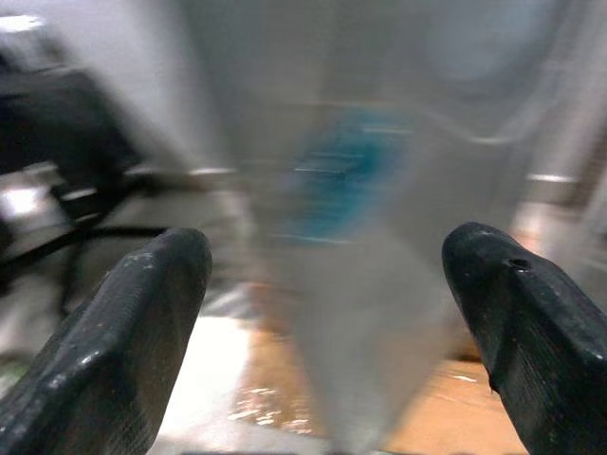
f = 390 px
In this picture, how far from the camera is the spot at <480, 274> (cm)?
8.4 cm from the camera.
How far back from the lens is the spot at <190, 302> (cm)?
Depth: 8.7 cm.
Which is the more distant of the spot at <156, 256> and the spot at <69, 110>?
The spot at <69, 110> sits farther back.
Next: the spot at <469, 270> or the spot at <65, 157>, which is closer to the camera?
The spot at <469, 270> is in front.
Range to the spot at <172, 245> (cm)?
Approximately 8.1 cm.
Measure the straight-line distance from the spot at <65, 157> to the spot at <172, 245>. In cm, please.
About 92.0 cm.
